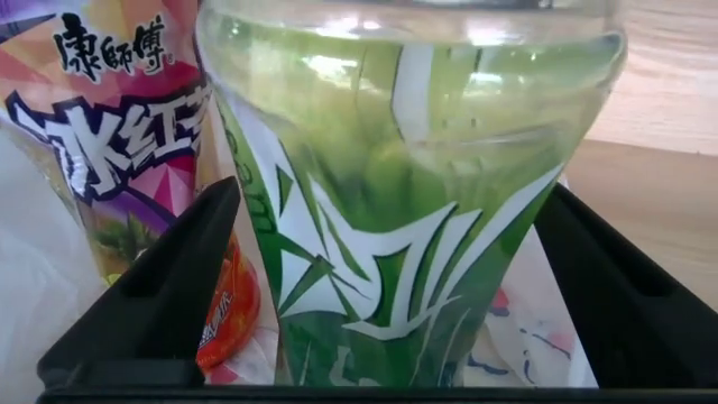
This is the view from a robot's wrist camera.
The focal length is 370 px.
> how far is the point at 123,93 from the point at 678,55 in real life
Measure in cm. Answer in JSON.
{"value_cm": 42.3}
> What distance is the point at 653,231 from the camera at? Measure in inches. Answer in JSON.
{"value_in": 10.5}
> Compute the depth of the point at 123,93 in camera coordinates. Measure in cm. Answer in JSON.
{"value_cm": 8.8}
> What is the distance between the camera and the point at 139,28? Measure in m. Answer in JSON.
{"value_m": 0.084}
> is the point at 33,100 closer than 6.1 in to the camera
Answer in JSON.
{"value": true}
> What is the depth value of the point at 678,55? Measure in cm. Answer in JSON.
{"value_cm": 32.0}
